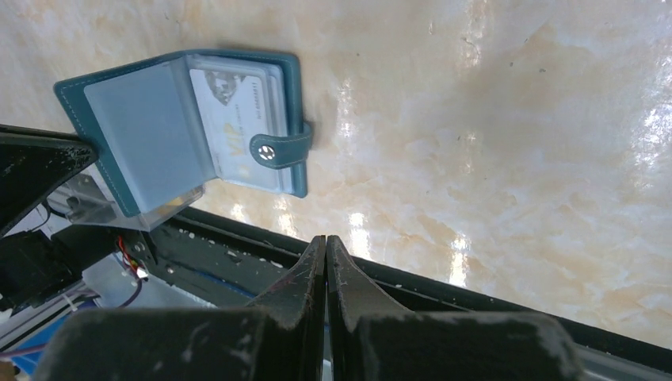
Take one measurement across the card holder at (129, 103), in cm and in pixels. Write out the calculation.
True size ≈ 9.9 cm
Edges: (176, 51), (191, 189)
Apparent size = √((191 − 176)² + (189 − 51)²) = 139 px
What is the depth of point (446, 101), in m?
0.174
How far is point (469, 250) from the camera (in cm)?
21.2
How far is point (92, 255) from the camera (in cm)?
46.9
